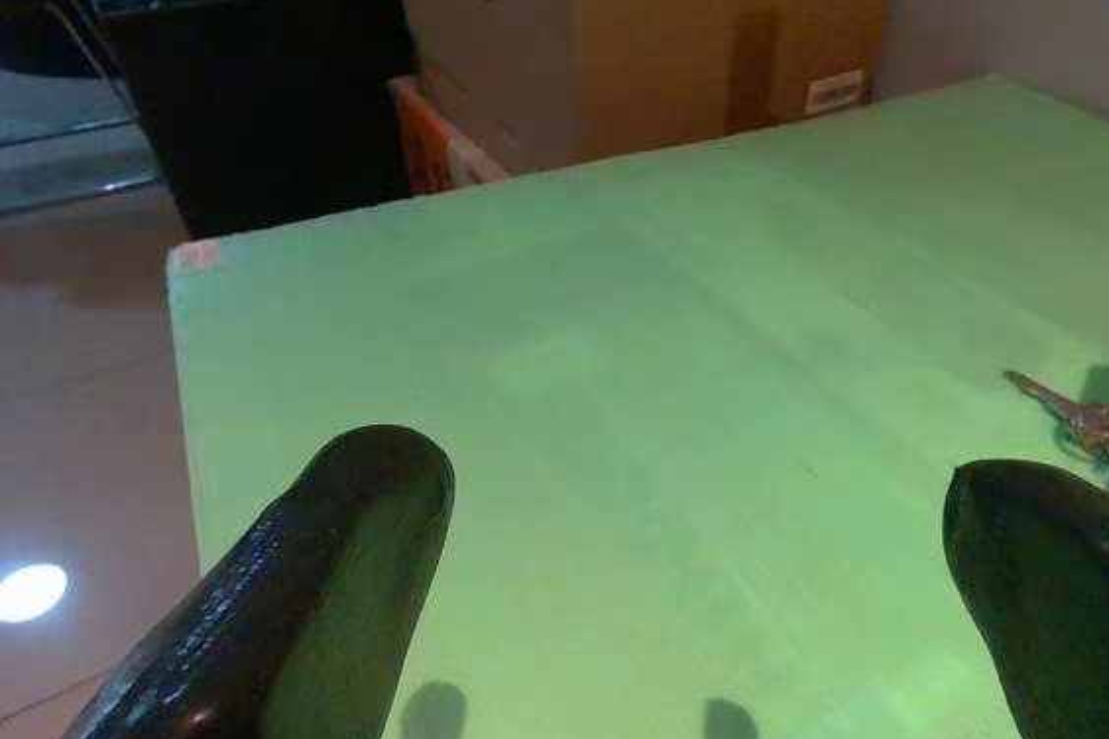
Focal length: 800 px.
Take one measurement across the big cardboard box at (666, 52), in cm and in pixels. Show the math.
Real size ~ 42.5 cm
Edges: (417, 52), (877, 52)
Apparent size = 877 - 417 = 460 px
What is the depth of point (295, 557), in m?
0.068
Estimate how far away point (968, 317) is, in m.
0.366
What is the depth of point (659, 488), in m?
0.276
